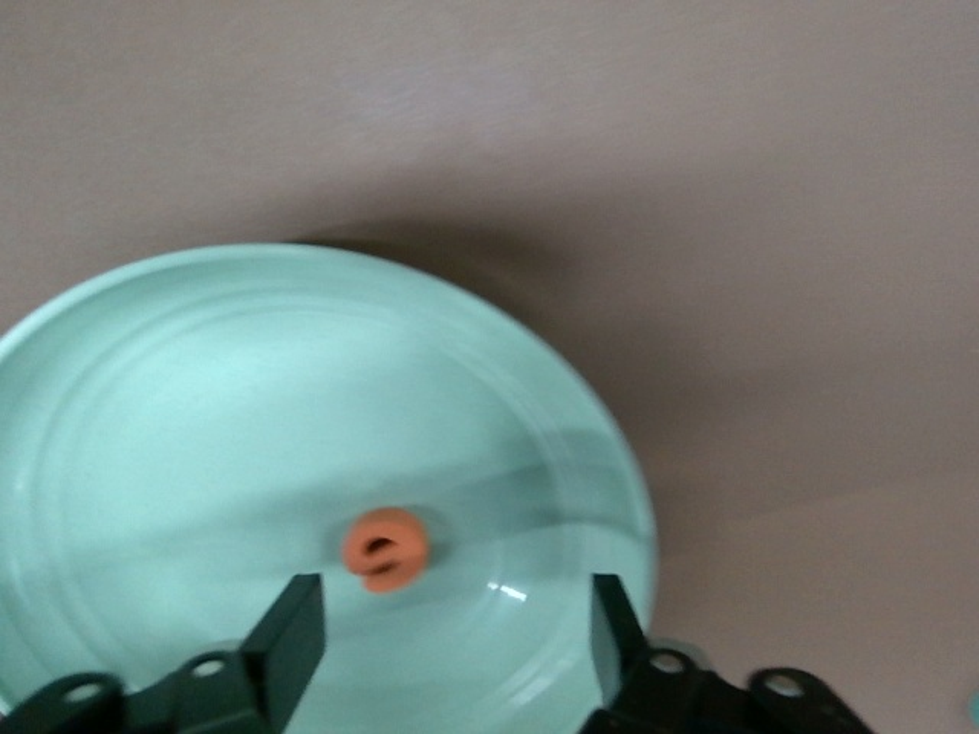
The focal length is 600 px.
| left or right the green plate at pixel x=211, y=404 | left |
